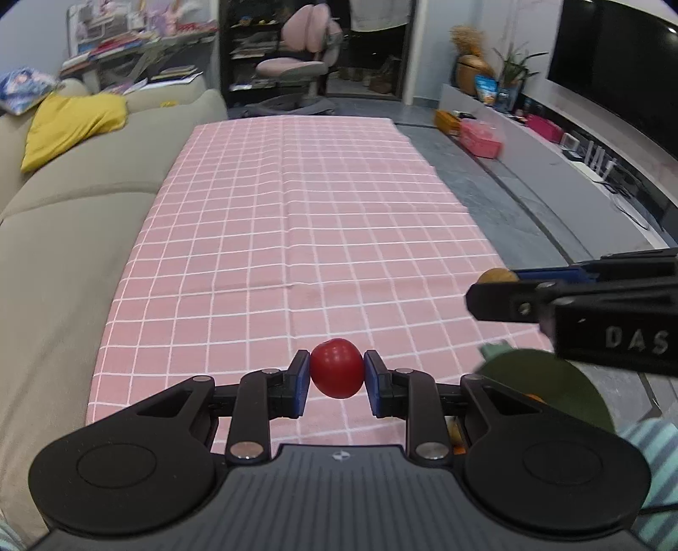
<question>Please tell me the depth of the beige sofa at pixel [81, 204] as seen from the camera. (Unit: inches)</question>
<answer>roughly 20.7 in</answer>
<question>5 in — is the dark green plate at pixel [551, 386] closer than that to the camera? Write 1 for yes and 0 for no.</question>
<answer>0</answer>
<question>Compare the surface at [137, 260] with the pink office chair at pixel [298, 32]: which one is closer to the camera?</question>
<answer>the surface at [137, 260]</answer>
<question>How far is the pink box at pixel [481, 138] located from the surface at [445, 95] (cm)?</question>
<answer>roughly 92.1 cm</answer>
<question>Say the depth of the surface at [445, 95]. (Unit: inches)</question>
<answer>roughly 90.8 in</answer>
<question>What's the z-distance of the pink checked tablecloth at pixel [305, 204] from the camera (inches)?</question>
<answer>roughly 21.1 in</answer>
